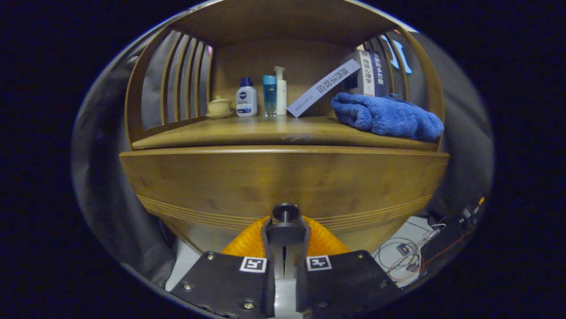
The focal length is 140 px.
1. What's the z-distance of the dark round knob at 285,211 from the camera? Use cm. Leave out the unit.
13.5
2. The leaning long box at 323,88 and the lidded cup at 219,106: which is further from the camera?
lidded cup
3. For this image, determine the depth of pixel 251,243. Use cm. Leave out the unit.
8.9
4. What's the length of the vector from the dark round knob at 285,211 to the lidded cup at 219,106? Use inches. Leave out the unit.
15.3
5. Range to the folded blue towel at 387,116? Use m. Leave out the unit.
0.141
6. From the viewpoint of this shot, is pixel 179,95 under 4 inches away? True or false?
False.
